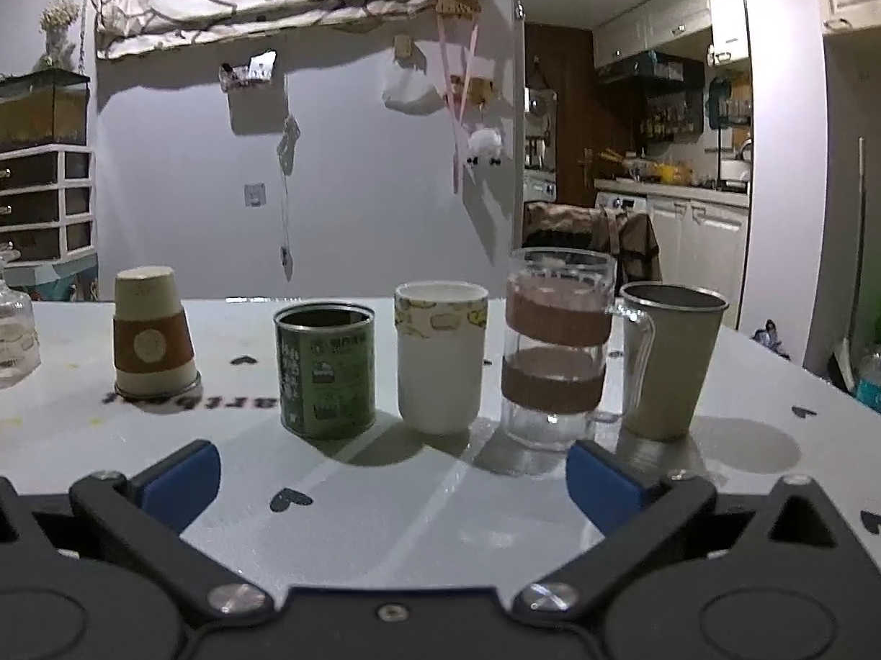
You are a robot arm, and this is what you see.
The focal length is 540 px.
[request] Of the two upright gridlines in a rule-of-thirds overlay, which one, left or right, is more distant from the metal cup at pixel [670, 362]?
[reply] Left
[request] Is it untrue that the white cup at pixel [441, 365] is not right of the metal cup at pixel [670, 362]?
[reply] No
